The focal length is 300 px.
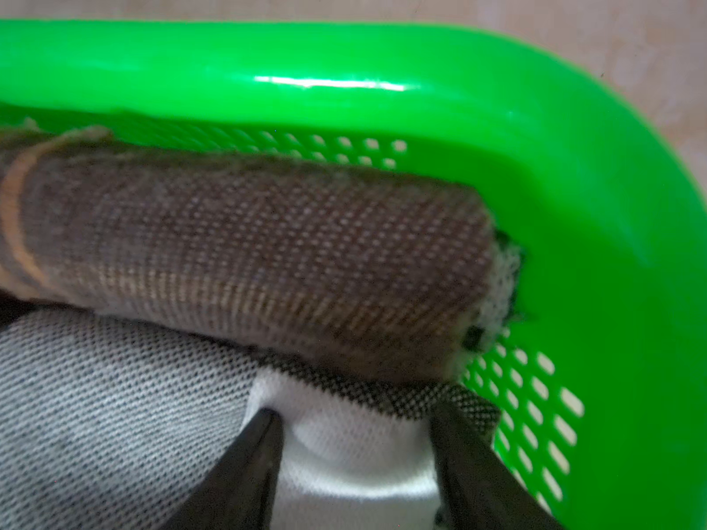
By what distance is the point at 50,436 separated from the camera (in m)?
0.093

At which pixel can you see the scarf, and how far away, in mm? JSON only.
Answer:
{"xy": [133, 412], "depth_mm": 93}

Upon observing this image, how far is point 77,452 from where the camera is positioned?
9.2 centimetres

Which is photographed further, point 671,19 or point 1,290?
point 671,19

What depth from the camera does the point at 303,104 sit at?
74mm

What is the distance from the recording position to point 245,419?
93 mm

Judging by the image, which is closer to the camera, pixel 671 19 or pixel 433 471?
pixel 433 471

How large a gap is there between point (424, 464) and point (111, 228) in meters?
0.110

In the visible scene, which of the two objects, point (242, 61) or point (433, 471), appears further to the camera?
point (433, 471)

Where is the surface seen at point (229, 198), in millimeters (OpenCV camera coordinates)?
(-33, -16, 79)

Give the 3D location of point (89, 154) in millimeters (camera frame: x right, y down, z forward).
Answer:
(-79, -31, 87)

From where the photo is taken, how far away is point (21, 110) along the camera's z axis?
0.097m

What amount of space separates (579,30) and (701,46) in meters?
0.048

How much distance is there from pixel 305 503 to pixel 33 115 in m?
0.148

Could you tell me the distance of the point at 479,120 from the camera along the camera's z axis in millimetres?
66

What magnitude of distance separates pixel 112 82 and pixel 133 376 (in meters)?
0.081

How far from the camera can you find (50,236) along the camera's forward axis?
0.280ft

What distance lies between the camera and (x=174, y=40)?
7.1 cm
